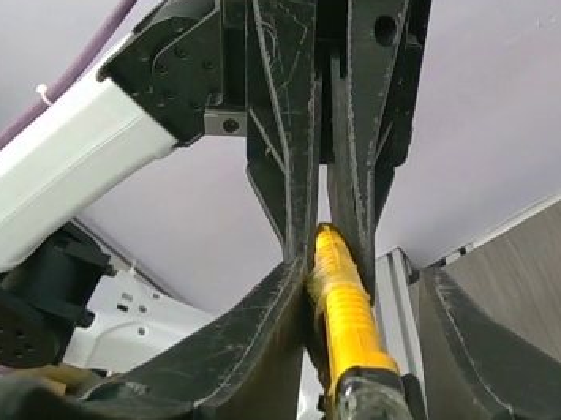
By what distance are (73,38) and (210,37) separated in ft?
1.41

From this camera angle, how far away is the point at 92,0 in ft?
2.10

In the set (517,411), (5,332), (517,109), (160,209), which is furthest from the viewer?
(160,209)

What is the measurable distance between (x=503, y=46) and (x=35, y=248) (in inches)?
19.93

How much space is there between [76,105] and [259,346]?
27.1cm

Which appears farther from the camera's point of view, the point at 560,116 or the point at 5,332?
the point at 560,116

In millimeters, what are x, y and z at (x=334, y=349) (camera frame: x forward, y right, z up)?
(113, 10, -26)

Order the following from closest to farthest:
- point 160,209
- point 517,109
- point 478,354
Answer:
point 478,354
point 517,109
point 160,209

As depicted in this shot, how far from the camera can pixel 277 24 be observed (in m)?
0.18

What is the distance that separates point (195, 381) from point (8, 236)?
351 millimetres

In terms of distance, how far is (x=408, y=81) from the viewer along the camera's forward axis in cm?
21.5

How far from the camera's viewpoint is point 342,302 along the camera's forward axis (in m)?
0.13

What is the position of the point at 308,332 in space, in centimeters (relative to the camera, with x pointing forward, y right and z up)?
(14.2, 0.7, -2.8)

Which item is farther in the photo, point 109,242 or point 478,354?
point 109,242

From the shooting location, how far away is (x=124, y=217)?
793 millimetres

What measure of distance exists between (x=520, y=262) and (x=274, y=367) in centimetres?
61.5

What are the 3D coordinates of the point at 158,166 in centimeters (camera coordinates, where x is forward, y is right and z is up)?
(75.1, -13.9, 5.1)

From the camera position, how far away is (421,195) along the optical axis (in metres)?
0.77

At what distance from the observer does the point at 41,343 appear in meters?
0.43

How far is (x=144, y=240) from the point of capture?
0.81 metres

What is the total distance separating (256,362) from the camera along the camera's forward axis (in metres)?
0.09

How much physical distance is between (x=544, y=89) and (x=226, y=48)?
1.850ft

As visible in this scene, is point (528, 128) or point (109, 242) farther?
point (109, 242)
